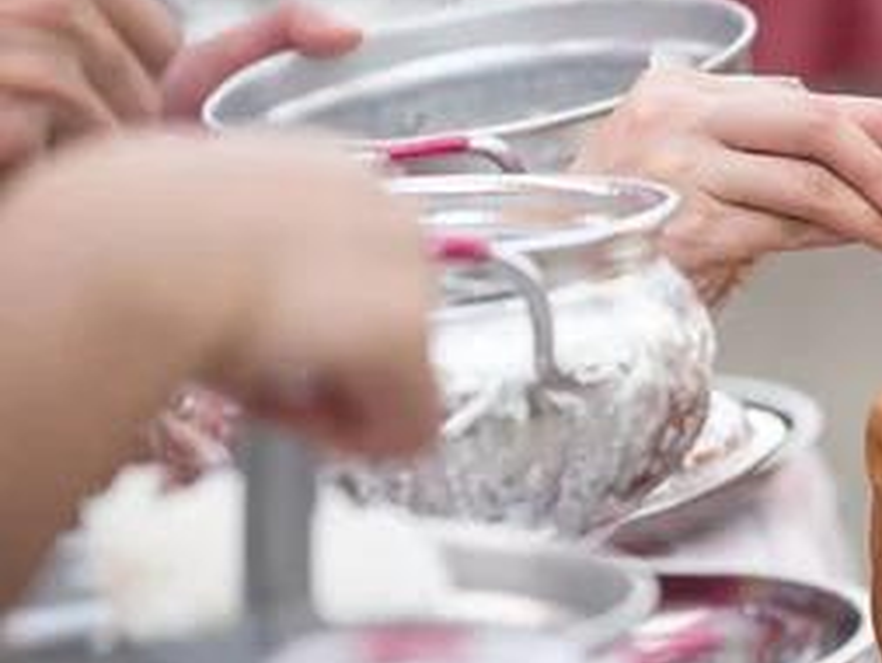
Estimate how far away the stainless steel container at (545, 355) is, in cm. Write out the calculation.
Opposite edges: (331, 464), (682, 464)
True size ≈ 9.8 cm
Size in the image = 682 − 331 = 351 px
Focal length ≈ 5140 px
Distance = focal length × true size ÷ size in the image = 5140 × 9.8 ÷ 351 = 143.5 cm
